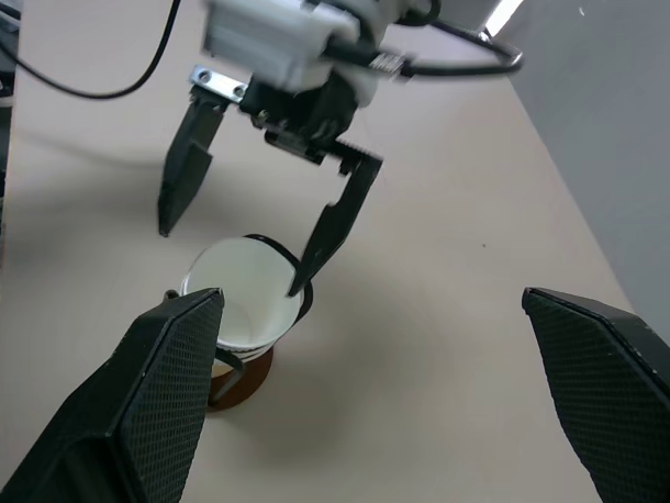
**Estimate the true distance between the surface at column 277, row 23 and the surface at column 330, row 86. Use centimeters.**
about 5.5 centimeters

**Estimate the true distance between the surface at column 223, row 403 and the surface at column 625, row 427. Use centimeters.**
about 30.9 centimeters

**Estimate the true distance between the surface at column 211, row 324 and the surface at column 573, row 435. Use centimeters.**
about 7.8 centimeters

**Tell me: the surface at column 223, row 403 or the surface at column 277, row 23, which is nearer the camera?**
the surface at column 277, row 23

**Can you tell how far the surface at column 330, row 86 is from the camera? Use centimeters.**
about 19.5 centimeters

**Find the depth of the surface at column 365, row 164. Use centimeters.**
about 21.9 centimeters

